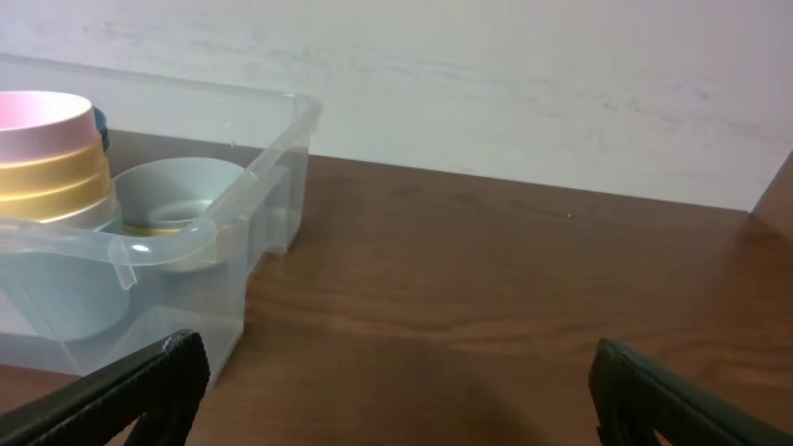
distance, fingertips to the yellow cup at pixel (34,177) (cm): 22
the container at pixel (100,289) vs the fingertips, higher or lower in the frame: higher
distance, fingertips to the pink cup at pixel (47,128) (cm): 22
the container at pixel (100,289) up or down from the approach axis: down
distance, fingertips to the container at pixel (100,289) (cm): 17
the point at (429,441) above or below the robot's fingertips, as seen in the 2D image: below
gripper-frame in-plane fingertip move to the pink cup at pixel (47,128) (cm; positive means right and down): -18, -3
